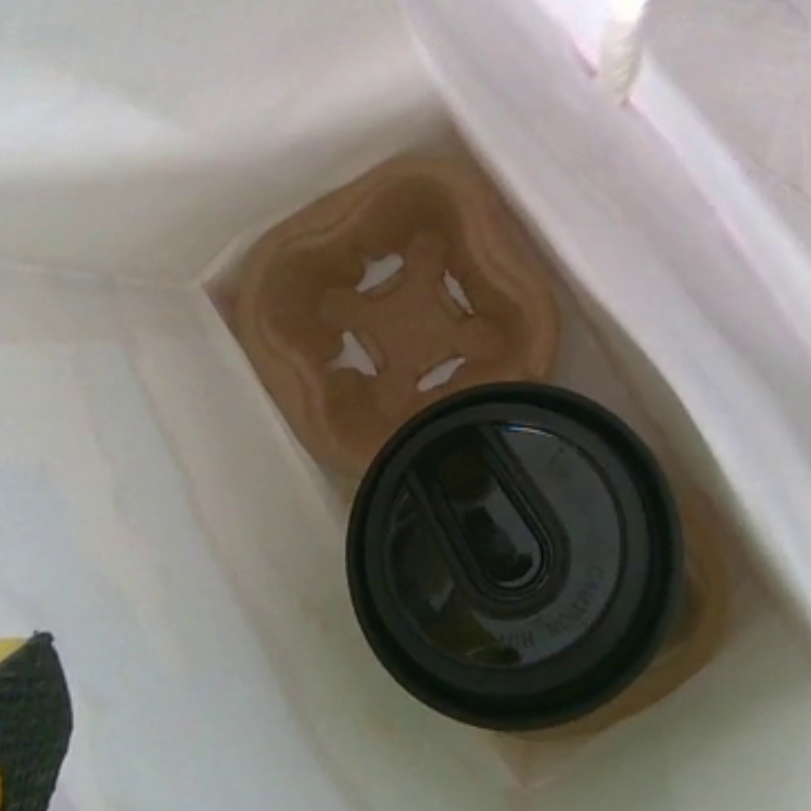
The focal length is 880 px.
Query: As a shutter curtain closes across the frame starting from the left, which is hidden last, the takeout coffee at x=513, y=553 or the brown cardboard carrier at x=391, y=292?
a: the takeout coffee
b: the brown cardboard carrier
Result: a
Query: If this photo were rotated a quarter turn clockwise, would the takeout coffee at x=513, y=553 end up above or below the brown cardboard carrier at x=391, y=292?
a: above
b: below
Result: b
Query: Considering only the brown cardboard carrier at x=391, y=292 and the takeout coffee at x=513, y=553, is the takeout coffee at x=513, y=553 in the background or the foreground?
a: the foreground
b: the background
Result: a
